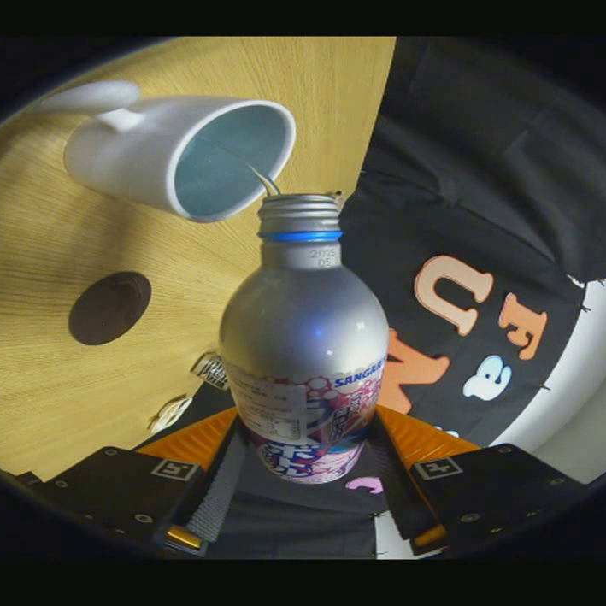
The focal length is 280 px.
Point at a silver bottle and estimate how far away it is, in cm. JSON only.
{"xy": [303, 338], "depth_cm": 8.7}
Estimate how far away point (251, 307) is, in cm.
9.4
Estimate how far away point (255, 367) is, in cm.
9.3
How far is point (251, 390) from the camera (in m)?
0.099
